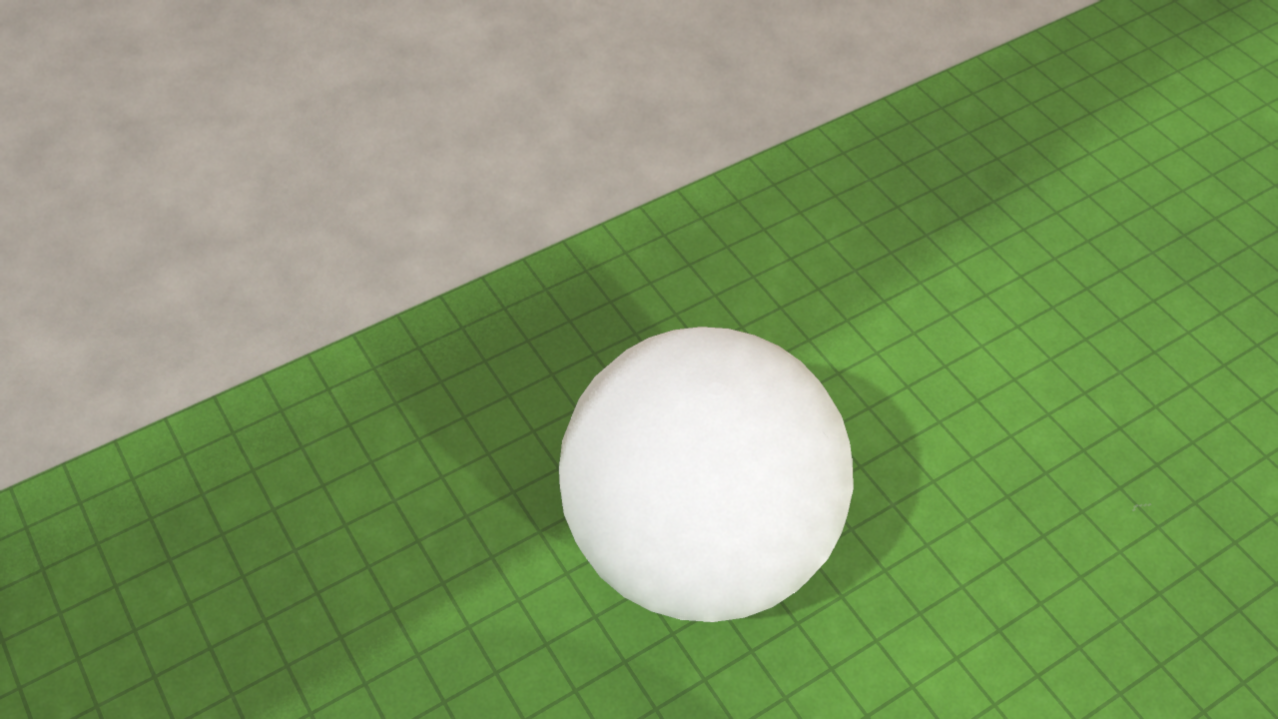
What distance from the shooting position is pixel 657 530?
187 millimetres

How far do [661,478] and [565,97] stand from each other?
1159 millimetres

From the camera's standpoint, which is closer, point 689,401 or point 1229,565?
point 689,401

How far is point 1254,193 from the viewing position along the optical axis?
0.283 metres

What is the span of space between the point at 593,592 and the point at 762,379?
0.179 ft

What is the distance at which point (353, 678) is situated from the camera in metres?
0.211

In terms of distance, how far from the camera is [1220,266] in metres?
0.270

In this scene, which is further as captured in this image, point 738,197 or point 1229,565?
point 738,197

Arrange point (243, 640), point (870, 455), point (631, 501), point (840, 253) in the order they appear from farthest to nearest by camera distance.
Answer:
point (840, 253)
point (870, 455)
point (243, 640)
point (631, 501)

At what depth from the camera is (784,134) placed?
1282 mm

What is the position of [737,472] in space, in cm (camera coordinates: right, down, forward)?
(1.4, 1.6, 18.5)

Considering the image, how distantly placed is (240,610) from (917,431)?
127mm

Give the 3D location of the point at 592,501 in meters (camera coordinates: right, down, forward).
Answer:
(-0.007, 0.022, 0.193)

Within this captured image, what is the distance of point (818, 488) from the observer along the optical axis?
191 mm

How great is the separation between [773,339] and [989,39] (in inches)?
48.22

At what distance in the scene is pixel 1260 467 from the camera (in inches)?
9.46

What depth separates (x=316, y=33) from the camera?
1.355 metres
